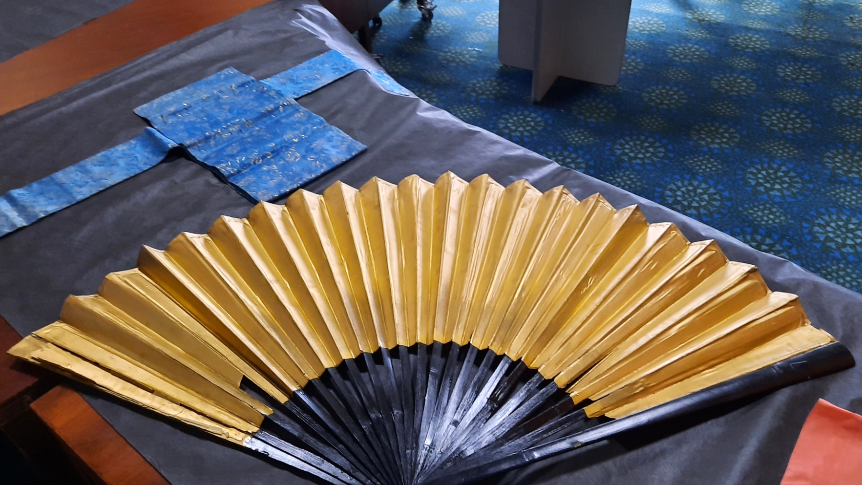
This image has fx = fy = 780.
Query: Under 2.4m from the camera, the blue patterned cloth square?
[A] Yes
[B] No
Result: [A]
Query: Under 1.5m from the camera, the surface at (155, 276)?
[A] Yes
[B] No
Result: [A]
Query: Under 1m from the camera, the surface at (184, 17)?
[A] Yes
[B] No
Result: [B]
Query: Under 3.1m from the camera, the surface at (252, 26)?
[A] Yes
[B] No
Result: [A]
Query: Under 0.7m from the camera, the surface at (439, 131)?
[A] Yes
[B] No
Result: [B]
